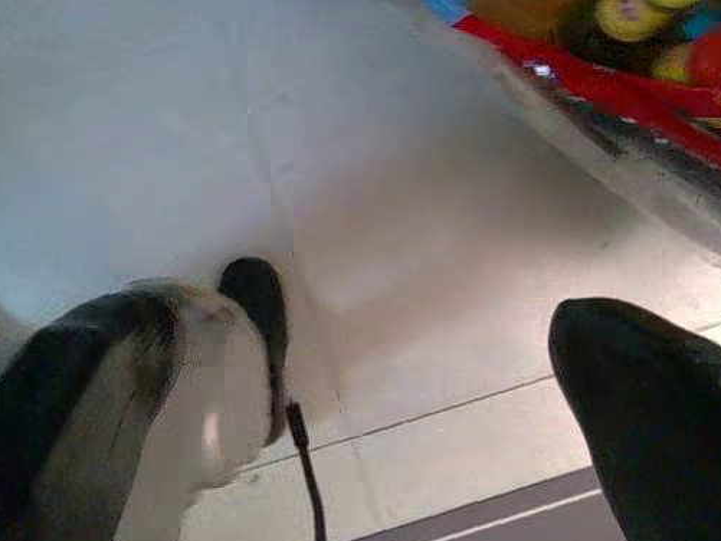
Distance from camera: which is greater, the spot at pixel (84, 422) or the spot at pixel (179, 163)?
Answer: spot at pixel (179, 163)
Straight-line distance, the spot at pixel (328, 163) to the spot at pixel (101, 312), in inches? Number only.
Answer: 22.0
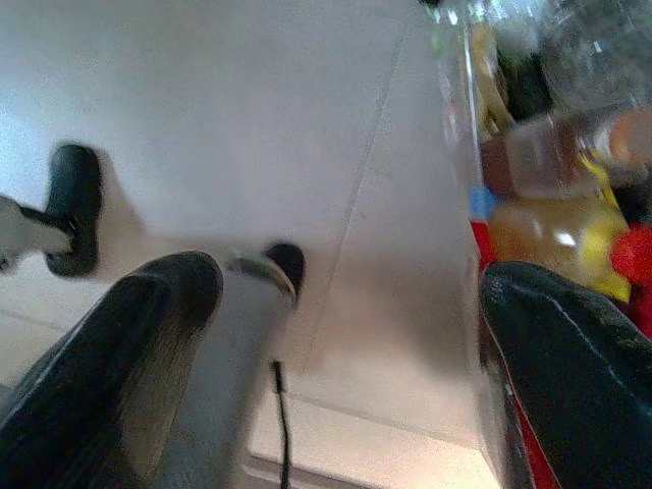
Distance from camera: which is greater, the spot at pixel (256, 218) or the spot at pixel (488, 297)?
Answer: spot at pixel (256, 218)
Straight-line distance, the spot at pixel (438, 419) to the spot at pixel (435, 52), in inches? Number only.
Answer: 21.8
